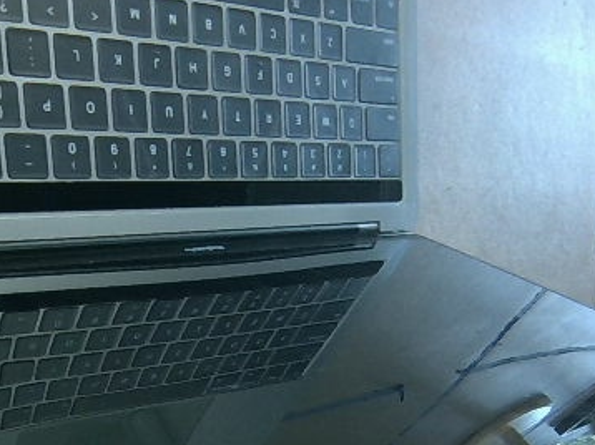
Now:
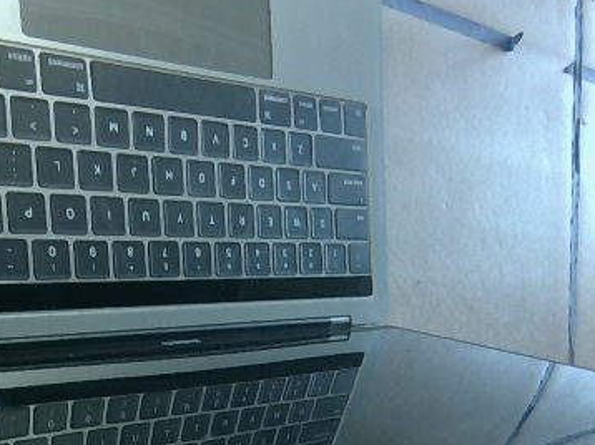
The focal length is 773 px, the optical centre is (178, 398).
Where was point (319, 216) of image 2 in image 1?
[349, 115]
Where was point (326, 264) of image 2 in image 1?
[355, 167]
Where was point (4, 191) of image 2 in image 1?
[21, 82]
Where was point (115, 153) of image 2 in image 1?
[137, 42]
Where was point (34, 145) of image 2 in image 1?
[51, 31]
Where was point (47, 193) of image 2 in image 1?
[66, 85]
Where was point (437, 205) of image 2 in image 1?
[470, 106]
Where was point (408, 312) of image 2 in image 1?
[436, 221]
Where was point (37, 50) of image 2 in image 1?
out of view
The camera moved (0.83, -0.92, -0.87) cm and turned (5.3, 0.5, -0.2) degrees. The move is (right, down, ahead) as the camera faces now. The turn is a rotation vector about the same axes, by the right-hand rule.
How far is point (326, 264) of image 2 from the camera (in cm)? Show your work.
In image 1: (355, 167)
Lens distortion: small
Without the rotation = (355, 167) rotated by (-5.3, -0.5, 0.2) degrees = (345, 244)
Parallax in y = 244 - 264 = -20 px
Pixels from centre = 244 - 398 = -154 px
Depth = (focal length * move down - pixels from centre * move ahead) / parallax = (773 * (-0.92) - (-154) * (-0.87)) / (-20) = (-711.16 - 133.98) / (-20) = -845.14 / (-20) = 42.3 cm
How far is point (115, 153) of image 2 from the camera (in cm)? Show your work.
In image 1: (137, 42)
Lens distortion: small
Without the rotation = (137, 42) rotated by (-5.3, -0.5, 0.2) degrees = (133, 125)
Parallax in y = 125 - 153 = -28 px
Pixels from centre = 125 - 398 = -273 px
Depth = (focal length * move down - pixels from centre * move ahead) / parallax = (773 * (-0.92) - (-273) * (-0.87)) / (-28) = (-711.16 - 237.51) / (-28) = -948.67 / (-28) = 33.9 cm
